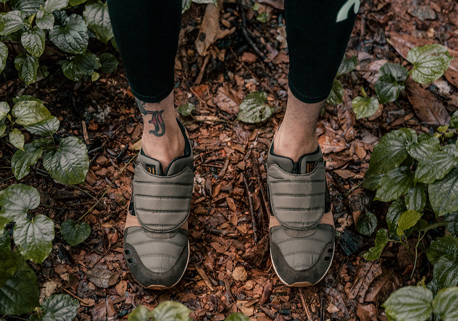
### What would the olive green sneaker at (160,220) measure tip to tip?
It's about 26.9 cm long.

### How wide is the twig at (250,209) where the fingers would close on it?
Maybe 0.7 cm.

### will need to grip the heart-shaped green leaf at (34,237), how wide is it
6.5 cm wide.

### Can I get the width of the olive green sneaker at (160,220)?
Maybe 9.5 cm.

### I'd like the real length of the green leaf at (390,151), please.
It's about 9.7 cm long.

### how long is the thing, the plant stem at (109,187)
It's 17.1 cm long.

